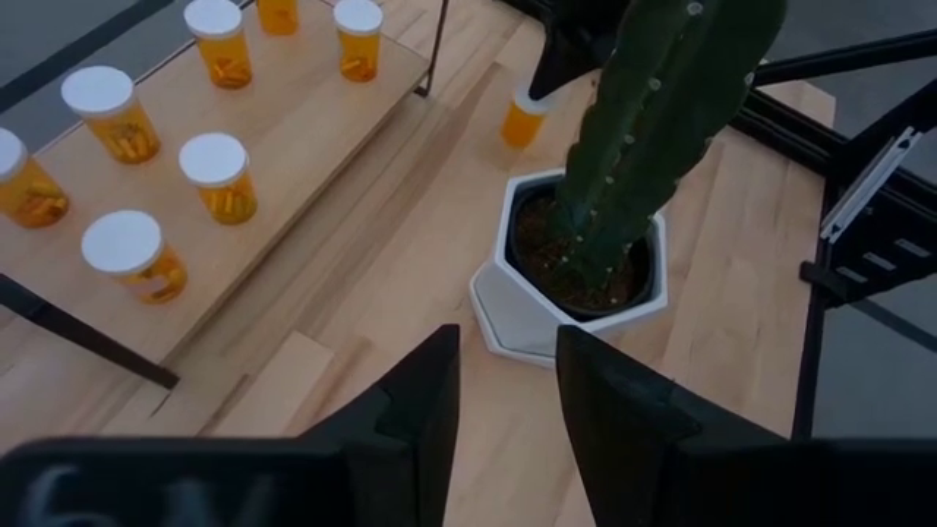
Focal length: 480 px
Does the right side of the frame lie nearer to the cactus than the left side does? Yes.
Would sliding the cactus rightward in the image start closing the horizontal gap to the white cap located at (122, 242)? No.
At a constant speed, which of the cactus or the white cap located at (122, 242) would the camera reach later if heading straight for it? The white cap.
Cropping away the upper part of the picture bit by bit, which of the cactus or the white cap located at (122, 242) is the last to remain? The white cap.
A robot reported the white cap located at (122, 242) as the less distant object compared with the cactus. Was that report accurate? No.
